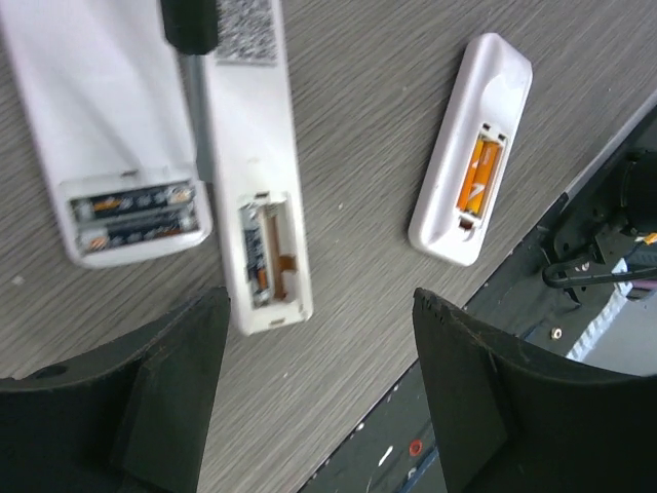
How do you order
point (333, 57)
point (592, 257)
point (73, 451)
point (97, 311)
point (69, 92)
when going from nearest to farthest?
1. point (73, 451)
2. point (69, 92)
3. point (97, 311)
4. point (333, 57)
5. point (592, 257)

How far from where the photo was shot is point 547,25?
0.27 meters

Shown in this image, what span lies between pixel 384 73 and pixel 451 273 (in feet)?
0.41

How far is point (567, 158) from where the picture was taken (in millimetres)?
295

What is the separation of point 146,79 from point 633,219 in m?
0.34

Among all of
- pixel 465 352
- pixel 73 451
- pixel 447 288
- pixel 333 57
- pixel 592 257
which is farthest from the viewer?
pixel 592 257

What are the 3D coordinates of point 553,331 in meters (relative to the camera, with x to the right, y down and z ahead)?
(0.168, 0.062, 0.299)

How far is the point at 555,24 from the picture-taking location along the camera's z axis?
0.27 metres

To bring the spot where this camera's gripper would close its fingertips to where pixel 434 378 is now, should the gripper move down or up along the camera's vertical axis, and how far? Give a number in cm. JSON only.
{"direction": "down", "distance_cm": 2.1}

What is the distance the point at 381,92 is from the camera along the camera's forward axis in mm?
218

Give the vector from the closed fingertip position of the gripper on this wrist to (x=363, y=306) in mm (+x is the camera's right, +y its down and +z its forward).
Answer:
(23, 14, 78)

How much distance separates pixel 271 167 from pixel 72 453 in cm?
13.2

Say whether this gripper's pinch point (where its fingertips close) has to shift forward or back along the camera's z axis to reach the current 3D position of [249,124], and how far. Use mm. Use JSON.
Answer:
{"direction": "forward", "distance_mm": 19}

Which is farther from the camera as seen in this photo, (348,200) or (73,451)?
(348,200)

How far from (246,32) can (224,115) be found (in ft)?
0.12

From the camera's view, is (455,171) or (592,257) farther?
(592,257)

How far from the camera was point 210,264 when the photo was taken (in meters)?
0.19

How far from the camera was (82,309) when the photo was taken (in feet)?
0.54

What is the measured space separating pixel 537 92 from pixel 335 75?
15.6 centimetres

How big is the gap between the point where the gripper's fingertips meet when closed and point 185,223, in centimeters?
6.7

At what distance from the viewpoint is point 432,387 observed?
12.2 cm

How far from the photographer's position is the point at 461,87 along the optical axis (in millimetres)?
229

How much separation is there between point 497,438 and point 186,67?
7.00 inches

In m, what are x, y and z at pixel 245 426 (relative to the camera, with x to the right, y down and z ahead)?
(-0.042, 0.090, 0.203)

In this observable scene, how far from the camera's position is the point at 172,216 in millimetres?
166

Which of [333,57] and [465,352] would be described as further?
[333,57]

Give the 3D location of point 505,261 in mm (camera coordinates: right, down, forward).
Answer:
(121, 9, 276)
